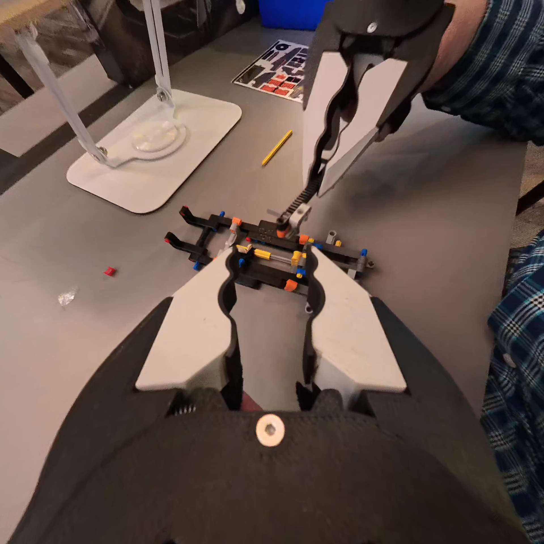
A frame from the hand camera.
<question>Of the two, the table at (265, 338) and the point at (226, 296), which is closest to the camera?</question>
<answer>The point at (226, 296).</answer>
<question>how much behind the point at (457, 48) is the point at (61, 58)</question>
<answer>1888 millimetres.</answer>
<question>Let me know the depth of the chassis at (265, 256).</question>
<answer>225 millimetres.</answer>
